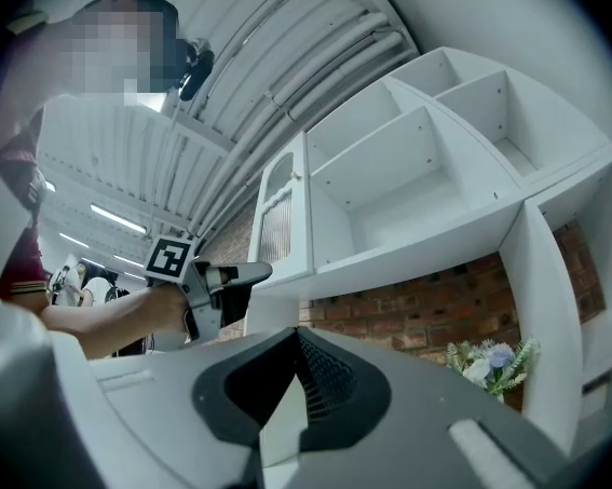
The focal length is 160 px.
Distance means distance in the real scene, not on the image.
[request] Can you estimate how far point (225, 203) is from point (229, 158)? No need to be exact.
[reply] 64 cm.
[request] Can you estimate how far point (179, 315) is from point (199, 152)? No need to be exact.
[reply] 213 cm.
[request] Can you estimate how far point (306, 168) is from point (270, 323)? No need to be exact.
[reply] 55 cm.
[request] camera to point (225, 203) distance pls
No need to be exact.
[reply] 184 cm.
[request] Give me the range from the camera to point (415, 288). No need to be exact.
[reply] 45 cm.
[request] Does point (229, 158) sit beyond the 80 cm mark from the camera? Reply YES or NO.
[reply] YES.
